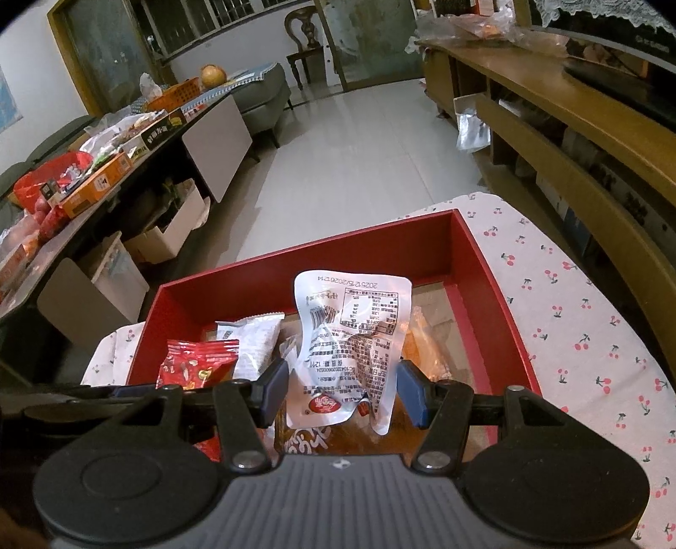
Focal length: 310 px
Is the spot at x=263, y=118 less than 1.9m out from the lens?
yep

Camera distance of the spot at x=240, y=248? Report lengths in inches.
36.8in, roughly.

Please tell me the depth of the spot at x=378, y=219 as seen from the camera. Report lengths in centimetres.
Depth: 84.0cm.

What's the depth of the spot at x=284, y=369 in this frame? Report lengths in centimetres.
It's roughly 13.1cm from the lens.

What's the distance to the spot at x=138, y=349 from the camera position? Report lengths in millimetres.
About 228mm.

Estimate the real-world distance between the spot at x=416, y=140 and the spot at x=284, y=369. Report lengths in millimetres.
Somewhere around 1233mm.

